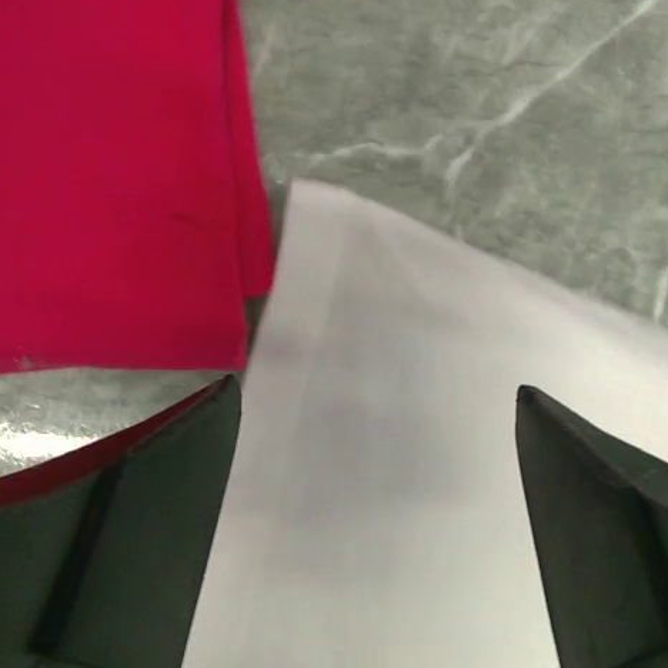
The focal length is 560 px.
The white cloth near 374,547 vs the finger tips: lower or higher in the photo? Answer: lower
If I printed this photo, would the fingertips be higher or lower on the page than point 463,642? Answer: higher
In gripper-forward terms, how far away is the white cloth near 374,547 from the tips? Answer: 10 millimeters
